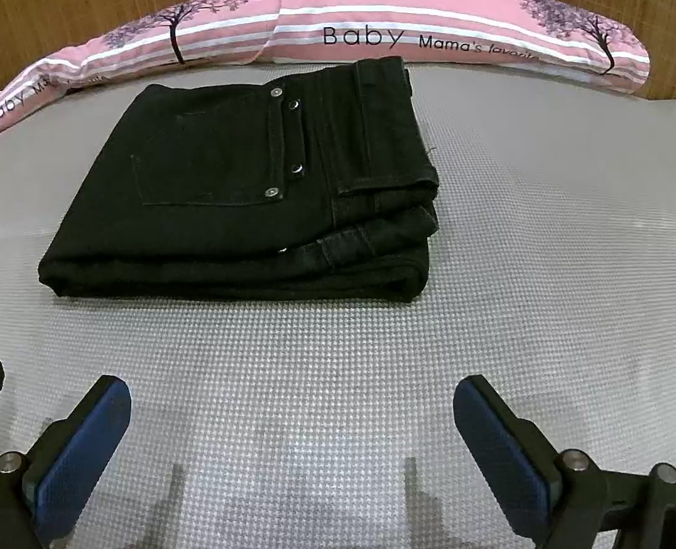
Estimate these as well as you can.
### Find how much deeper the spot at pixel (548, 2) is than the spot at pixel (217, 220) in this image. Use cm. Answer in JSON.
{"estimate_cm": 17.5}

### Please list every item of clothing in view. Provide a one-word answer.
Pants

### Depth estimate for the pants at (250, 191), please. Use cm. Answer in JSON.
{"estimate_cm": 24.3}

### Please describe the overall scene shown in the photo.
A folded pair of black pants lies on a light grey, textured surface. Behind it is a pink and white striped, padded piece of fabric printed with trees and lettering. Two dark gripper fingers with blue inner faces extend into view from the lower corners.

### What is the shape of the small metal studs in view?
Small and round.

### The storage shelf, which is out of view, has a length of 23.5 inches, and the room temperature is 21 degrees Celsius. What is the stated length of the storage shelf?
The stated length of the storage shelf is 23.5 inches.

